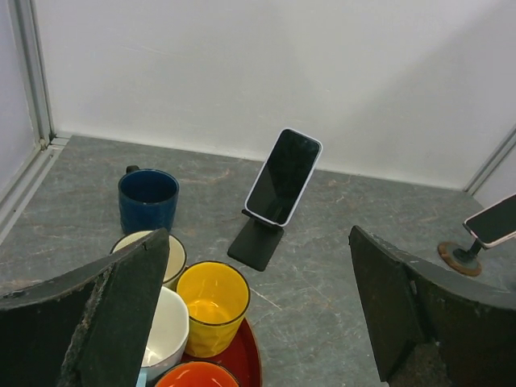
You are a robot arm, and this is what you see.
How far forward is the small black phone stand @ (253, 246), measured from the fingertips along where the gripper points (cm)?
20.1 cm
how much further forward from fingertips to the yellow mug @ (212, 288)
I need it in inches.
3.6 in
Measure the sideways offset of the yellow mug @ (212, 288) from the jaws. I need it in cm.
left by 6.5 cm
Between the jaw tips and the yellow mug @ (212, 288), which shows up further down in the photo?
the yellow mug @ (212, 288)
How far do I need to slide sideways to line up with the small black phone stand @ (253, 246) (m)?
left by 0.013 m
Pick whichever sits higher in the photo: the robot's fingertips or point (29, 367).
the robot's fingertips
